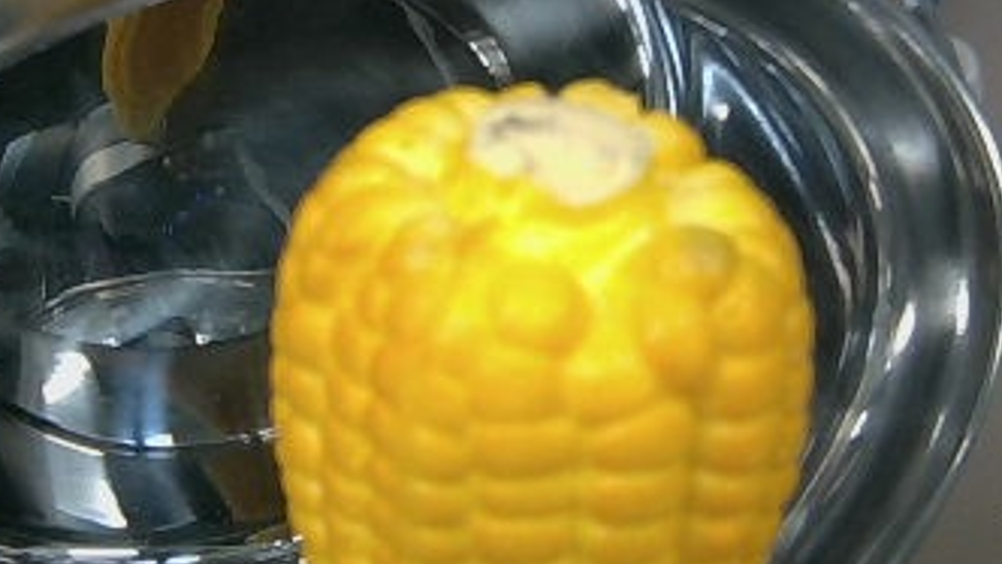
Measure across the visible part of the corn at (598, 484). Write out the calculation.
Physical span ≈ 4.6 cm
Edges: (285, 484), (795, 484)
Apparent span = 795 − 285 = 510 px
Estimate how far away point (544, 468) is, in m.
0.111
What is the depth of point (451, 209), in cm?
11.4
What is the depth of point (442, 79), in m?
0.293
